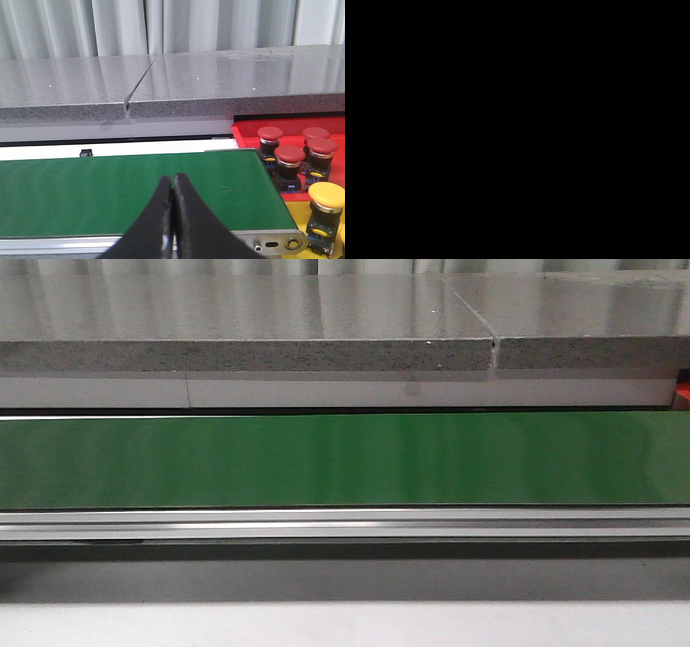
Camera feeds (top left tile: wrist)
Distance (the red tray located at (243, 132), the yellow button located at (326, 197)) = 29.1 cm
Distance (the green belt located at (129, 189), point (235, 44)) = 99.4 cm
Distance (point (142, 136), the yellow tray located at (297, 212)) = 34.6 cm
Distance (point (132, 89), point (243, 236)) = 44.4 cm
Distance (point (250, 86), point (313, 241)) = 35.6 cm
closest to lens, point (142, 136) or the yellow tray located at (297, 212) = The yellow tray located at (297, 212)
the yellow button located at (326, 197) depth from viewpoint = 27.6 cm
